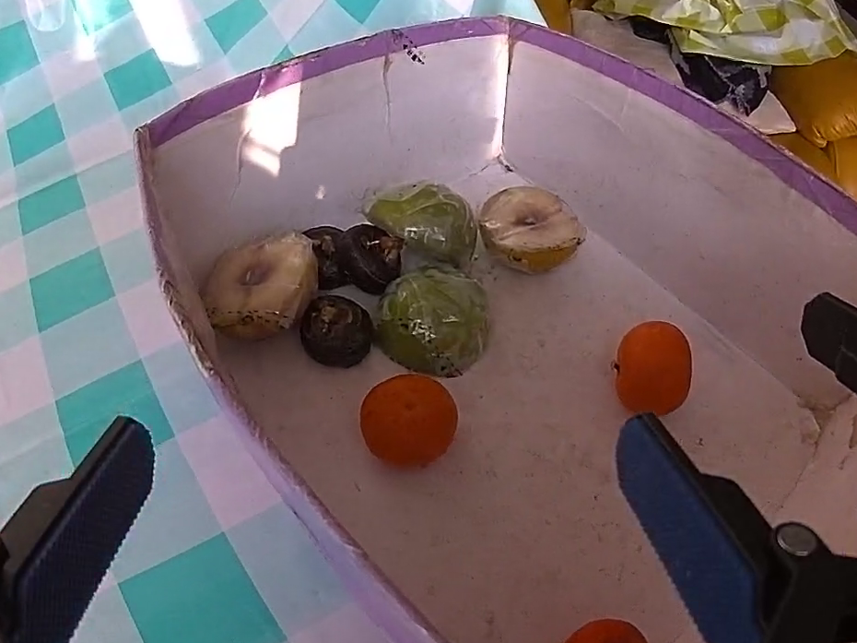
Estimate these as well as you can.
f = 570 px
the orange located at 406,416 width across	4.1 cm
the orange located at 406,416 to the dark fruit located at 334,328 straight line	6.5 cm
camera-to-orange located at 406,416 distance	22.7 cm
